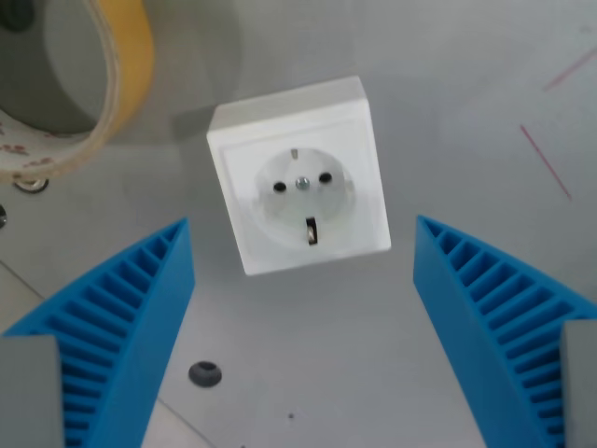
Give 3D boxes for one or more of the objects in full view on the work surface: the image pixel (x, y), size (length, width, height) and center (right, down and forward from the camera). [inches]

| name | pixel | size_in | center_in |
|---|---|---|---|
| white power socket | [298, 170] | [2.5, 2.3, 1.9] | [0.1, -0.9, 9.3] |

